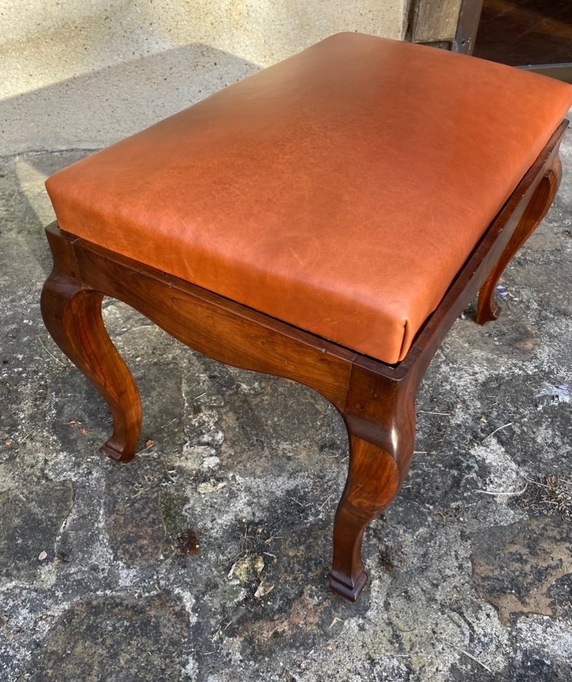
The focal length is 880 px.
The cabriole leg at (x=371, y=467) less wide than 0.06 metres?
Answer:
No.
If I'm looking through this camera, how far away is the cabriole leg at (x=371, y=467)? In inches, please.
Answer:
48.8 inches.
